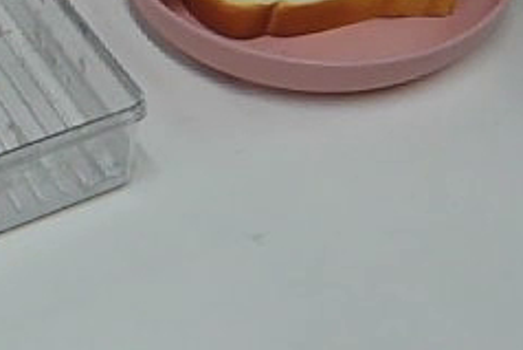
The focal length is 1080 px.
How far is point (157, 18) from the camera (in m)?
0.55
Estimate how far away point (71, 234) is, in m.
0.48
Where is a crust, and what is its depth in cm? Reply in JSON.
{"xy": [383, 3], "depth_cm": 56.0}
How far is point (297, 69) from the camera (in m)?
0.52
